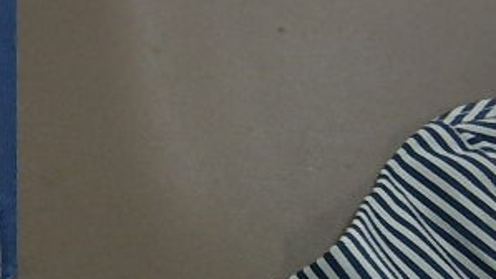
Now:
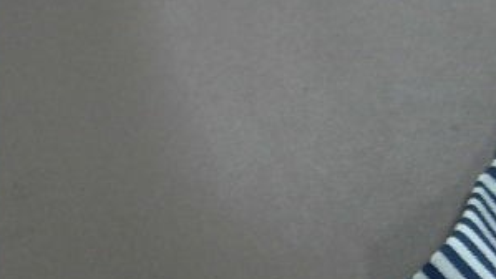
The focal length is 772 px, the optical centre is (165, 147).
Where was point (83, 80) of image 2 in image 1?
[91, 104]
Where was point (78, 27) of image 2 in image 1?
[88, 64]
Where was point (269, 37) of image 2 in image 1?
[225, 87]
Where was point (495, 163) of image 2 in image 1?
[375, 190]
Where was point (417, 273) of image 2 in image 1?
[319, 258]
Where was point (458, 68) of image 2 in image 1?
[353, 124]
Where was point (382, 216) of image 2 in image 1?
[295, 221]
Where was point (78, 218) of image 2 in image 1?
[86, 203]
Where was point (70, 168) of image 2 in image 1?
[81, 167]
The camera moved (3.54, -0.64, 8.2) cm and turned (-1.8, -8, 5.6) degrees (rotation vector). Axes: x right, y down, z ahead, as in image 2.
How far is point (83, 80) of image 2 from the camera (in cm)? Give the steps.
In image 1: (91, 104)
Lens distortion: small
Corrected for the turn = (91, 104) rotated by (1.8, 8, -5.6) degrees = (194, 82)
Shift in x = 194 - 83 = 111 px
Pixels from centre = 194 - 165 = 29 px
Depth = (focal length * move right - pixels from centre * move ahead) / shift = (772 * 3.54 - 29 * 8.2) / 111 = (2732.88 - 237.8) / 111 = 2495.08 / 111 = 22.5 cm
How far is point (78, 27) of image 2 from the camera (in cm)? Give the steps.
In image 1: (88, 64)
Lens distortion: small
Corrected for the turn = (88, 64) rotated by (1.8, 8, -5.6) degrees = (187, 42)
Shift in x = 187 - 78 = 109 px
Pixels from centre = 187 - 165 = 22 px
Depth = (focal length * move right - pixels from centre * move ahead) / shift = (772 * 3.54 - 22 * 8.2) / 109 = (2732.88 - 180.4) / 109 = 2552.48 / 109 = 23.4 cm
